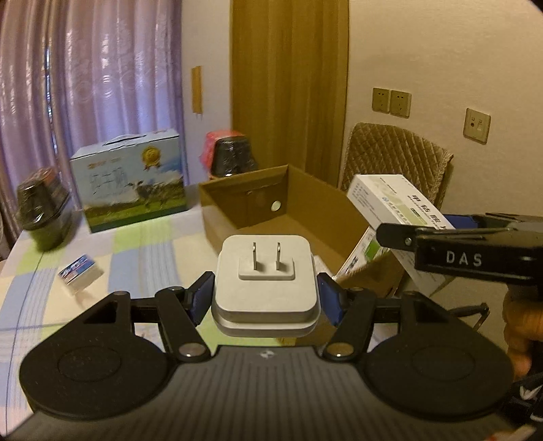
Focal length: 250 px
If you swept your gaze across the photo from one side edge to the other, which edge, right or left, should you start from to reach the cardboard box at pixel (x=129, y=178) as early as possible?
Left.
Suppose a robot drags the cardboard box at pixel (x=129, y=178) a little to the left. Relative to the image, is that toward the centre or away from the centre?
Away from the centre.
